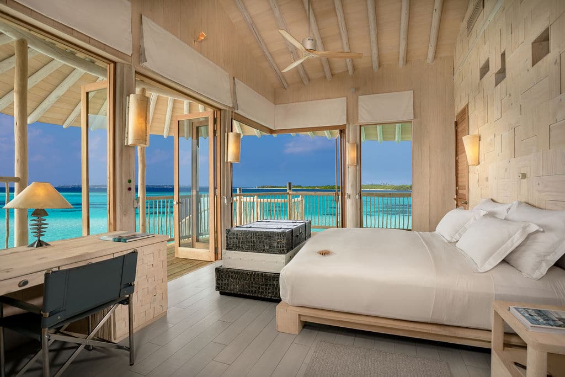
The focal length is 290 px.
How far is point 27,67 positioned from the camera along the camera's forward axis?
2.24 m

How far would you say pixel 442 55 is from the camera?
17.0ft

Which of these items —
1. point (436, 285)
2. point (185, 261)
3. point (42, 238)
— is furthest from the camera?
point (185, 261)

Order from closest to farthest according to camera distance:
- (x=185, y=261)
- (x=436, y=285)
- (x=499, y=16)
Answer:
(x=436, y=285) → (x=499, y=16) → (x=185, y=261)

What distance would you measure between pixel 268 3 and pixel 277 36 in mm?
695

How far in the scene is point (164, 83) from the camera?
3.40m

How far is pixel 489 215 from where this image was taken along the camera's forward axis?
8.25 feet

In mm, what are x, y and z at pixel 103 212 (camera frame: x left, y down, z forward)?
(1701, 231, 2801)

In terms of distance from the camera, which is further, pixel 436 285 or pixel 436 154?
pixel 436 154

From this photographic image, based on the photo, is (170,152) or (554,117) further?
(170,152)

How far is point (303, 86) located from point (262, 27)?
156 centimetres

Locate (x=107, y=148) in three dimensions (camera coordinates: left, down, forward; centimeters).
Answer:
(165, -38, 278)

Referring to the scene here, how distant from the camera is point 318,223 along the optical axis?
7195 millimetres

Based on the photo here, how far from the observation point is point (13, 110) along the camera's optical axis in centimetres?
217

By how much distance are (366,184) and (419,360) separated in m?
9.11

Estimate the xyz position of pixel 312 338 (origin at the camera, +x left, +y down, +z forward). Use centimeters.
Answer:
(-22, 112, 220)

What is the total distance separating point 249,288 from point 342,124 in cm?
391

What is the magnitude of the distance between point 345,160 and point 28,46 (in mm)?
4808

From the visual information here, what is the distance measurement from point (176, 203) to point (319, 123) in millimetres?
3154

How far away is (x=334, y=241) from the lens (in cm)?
282

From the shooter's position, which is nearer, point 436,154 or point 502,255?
point 502,255

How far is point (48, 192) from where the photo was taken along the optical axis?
191 centimetres

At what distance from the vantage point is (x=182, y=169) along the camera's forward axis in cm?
459
